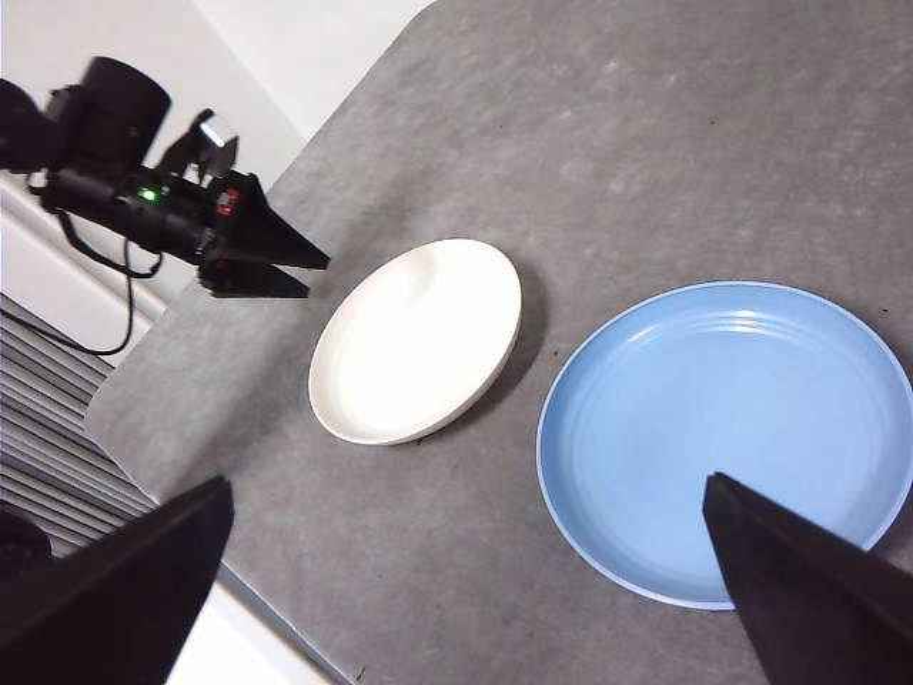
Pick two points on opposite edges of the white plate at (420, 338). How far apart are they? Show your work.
Real size ≈ 19.3 cm
Opposite edges: (329, 430), (504, 256)
Size in the image = sqrt((504 - 329)^2 + (430 - 256)^2) = 247 px
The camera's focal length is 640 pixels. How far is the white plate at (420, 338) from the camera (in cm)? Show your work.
Distance = focal length * real size / size in the image = 640 * 19.3 / 247 = 50.0 cm
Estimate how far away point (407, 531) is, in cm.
44.3
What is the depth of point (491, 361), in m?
0.477
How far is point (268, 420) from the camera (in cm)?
58.8
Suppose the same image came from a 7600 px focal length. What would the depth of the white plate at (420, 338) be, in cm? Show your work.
Distance = focal length * real size / size in the image = 7600 * 19.3 / 247 = 593.8 cm
